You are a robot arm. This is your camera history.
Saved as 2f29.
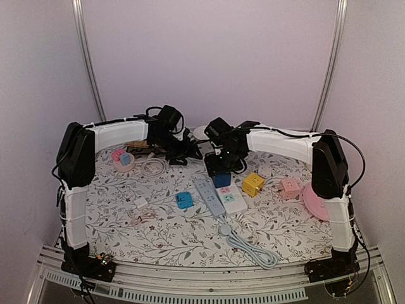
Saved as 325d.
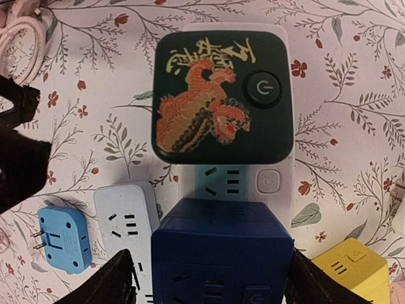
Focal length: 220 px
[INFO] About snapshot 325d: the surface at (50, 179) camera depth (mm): 179
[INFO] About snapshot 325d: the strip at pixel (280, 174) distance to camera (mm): 141
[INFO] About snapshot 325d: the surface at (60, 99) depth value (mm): 179
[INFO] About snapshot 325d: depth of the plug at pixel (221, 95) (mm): 79
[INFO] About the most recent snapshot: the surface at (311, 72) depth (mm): 162
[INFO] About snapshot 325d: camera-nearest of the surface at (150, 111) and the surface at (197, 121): surface at (197, 121)
